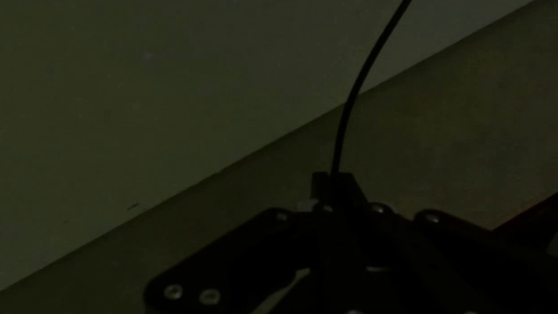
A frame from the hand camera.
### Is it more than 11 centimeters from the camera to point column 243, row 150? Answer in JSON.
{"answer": true}

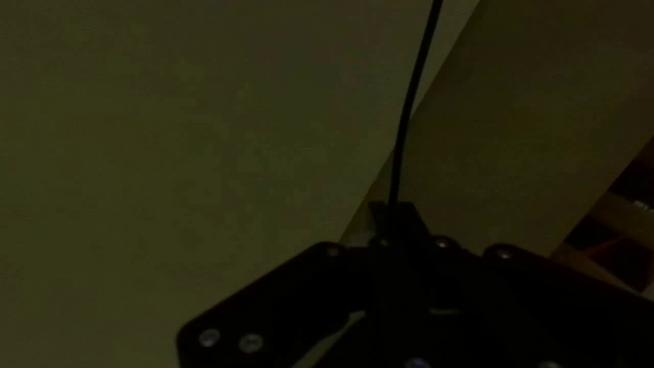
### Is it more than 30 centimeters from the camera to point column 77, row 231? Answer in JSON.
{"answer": false}

